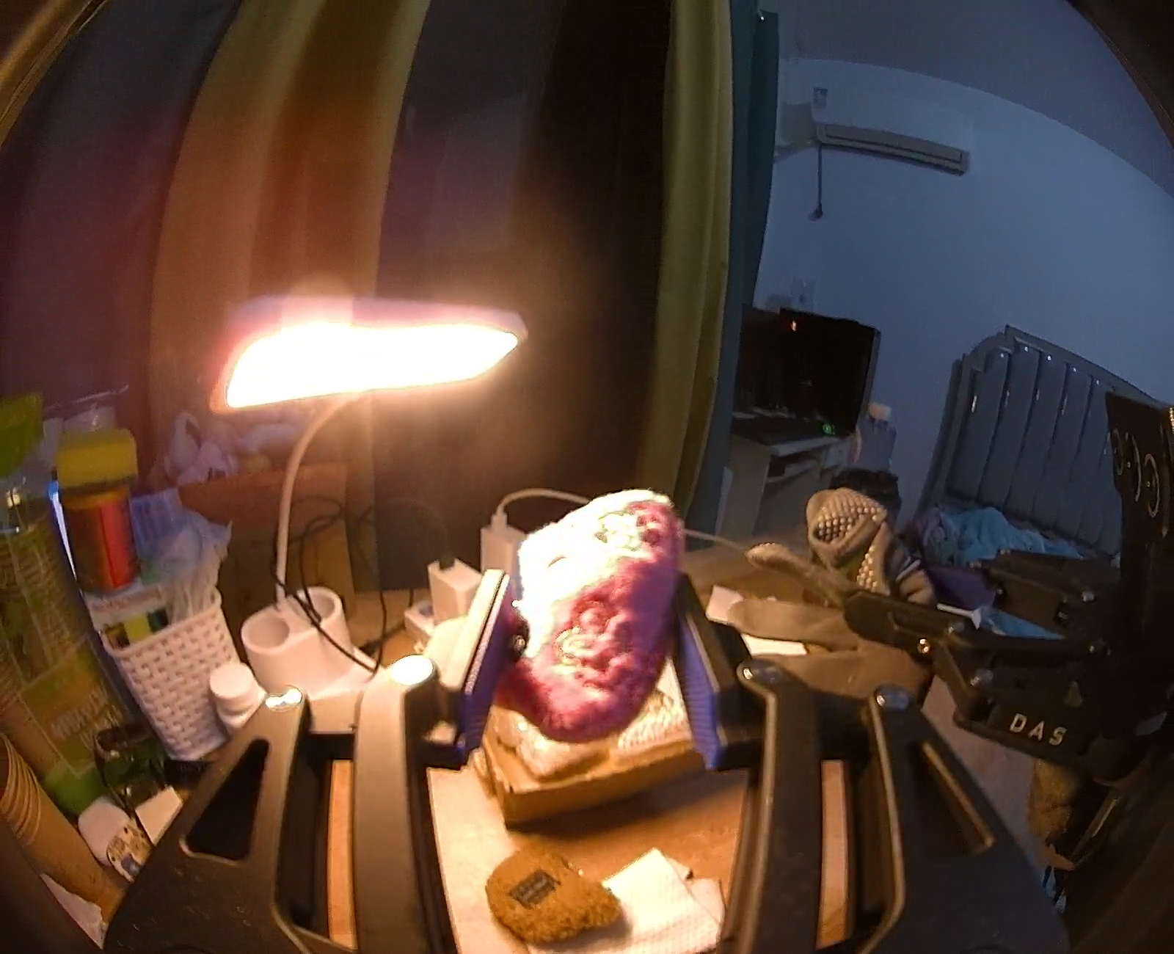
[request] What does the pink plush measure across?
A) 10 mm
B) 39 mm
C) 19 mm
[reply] B) 39 mm
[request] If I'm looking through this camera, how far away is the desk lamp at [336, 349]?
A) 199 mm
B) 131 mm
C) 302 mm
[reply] B) 131 mm
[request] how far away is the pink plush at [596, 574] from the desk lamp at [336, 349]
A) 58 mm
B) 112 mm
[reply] B) 112 mm
